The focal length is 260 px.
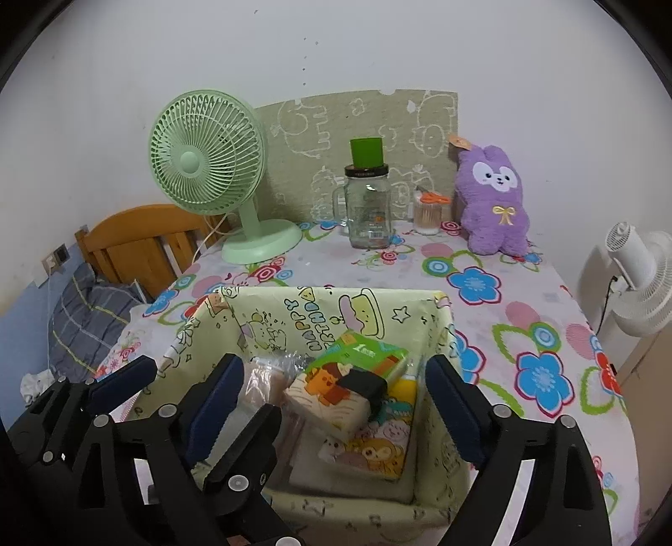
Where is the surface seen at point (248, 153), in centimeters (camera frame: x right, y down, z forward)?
(-12.2, -19.3, 32.2)

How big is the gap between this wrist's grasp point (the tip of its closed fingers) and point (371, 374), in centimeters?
3.4

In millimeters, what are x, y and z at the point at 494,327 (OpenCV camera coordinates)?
(189, 47, 259)

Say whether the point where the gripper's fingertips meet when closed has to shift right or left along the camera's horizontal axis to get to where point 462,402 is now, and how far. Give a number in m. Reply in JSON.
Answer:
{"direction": "right", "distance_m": 0.044}

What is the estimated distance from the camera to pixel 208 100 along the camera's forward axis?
0.852 feet

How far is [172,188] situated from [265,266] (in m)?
0.219

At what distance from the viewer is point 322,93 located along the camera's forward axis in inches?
16.11

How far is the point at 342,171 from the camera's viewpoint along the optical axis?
1.659ft

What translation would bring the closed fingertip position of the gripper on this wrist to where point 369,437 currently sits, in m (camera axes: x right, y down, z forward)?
(0.020, 0.054, 0.007)

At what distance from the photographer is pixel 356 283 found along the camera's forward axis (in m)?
0.368

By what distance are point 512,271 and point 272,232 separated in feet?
1.457

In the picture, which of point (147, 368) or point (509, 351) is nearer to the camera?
point (147, 368)

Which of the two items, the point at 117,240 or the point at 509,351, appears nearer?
the point at 509,351

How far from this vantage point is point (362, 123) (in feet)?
1.432

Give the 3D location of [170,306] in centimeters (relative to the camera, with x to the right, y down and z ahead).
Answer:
(-27.8, 3.2, 37.6)

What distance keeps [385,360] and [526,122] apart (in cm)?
56.0

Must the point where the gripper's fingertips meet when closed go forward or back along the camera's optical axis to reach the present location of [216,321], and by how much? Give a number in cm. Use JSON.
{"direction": "forward", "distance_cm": 7.8}

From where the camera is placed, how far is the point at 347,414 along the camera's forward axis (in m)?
0.129

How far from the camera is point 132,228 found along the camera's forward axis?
25.98 inches

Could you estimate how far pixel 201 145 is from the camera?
0.961 feet

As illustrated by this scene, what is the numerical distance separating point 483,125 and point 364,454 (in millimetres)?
562

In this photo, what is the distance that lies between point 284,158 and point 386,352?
1.622ft

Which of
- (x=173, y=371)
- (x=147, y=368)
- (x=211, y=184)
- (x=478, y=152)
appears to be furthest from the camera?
(x=478, y=152)

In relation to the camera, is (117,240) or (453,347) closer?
(453,347)

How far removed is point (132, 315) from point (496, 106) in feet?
3.320

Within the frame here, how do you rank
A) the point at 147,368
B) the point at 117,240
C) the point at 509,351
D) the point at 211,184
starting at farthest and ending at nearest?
the point at 117,240 > the point at 211,184 > the point at 509,351 > the point at 147,368

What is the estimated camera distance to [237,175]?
340 millimetres
